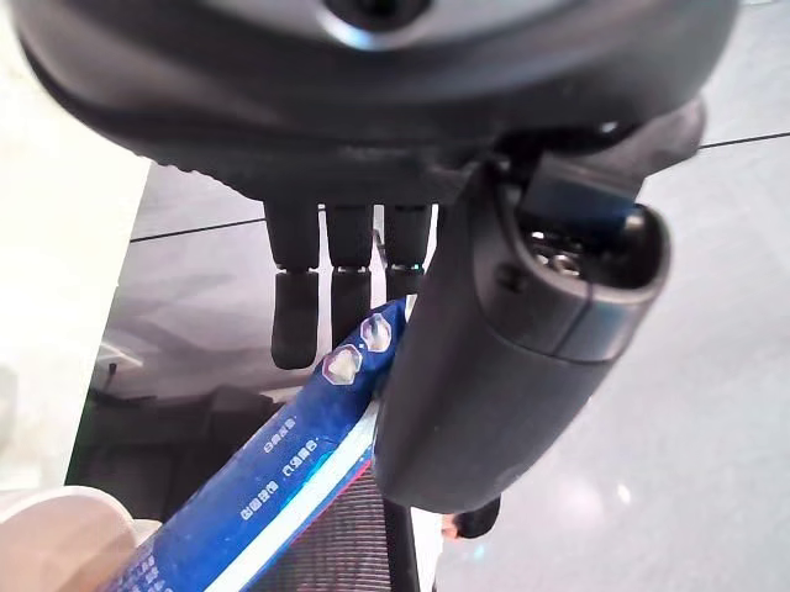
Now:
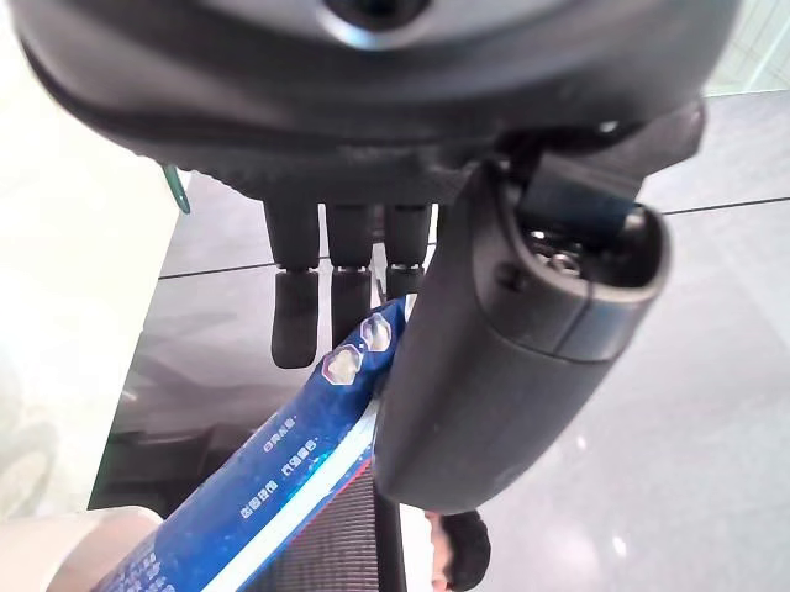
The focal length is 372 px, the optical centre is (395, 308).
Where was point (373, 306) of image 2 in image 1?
on the gripper
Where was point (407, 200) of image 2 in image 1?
on the gripper
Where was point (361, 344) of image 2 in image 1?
on the gripper
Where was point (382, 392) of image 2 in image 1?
on the gripper
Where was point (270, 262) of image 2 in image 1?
moved
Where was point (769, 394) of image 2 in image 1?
out of view
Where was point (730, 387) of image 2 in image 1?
[748, 336]
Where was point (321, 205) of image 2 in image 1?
on the gripper
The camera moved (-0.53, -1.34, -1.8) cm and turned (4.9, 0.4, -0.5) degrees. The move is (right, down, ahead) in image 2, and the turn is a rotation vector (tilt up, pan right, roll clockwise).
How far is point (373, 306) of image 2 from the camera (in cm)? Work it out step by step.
Match in image 1: it moves with the camera, so can't triangulate
Depth by eye ≈ 7.5 cm
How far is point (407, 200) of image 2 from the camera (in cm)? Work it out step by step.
Match in image 1: it moves with the camera, so can't triangulate
Depth by eye ≈ 9.3 cm
